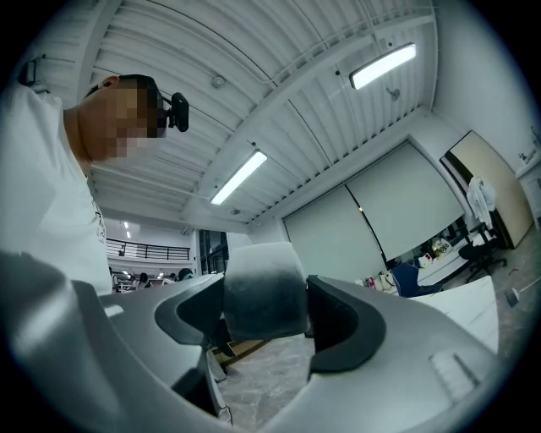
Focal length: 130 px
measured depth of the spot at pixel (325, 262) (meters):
2.670
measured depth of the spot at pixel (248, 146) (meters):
1.806
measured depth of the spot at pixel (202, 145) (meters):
1.586
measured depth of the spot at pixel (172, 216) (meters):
2.564
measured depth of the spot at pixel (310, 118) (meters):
1.590
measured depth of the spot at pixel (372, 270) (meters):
1.992
